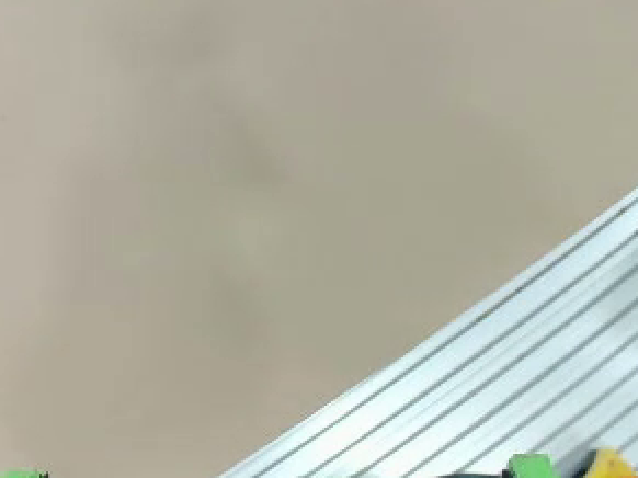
depth order pixel column 450, row 126 vs pixel column 612, row 286 - farther - pixel column 612, row 286
the tan table near column 281, row 99 depth - 73 centimetres
pixel column 246, row 73 distance from lens - 74 centimetres
pixel column 40, row 1 camera range - 75 centimetres
pixel column 582, row 117 range from camera - 73 centimetres
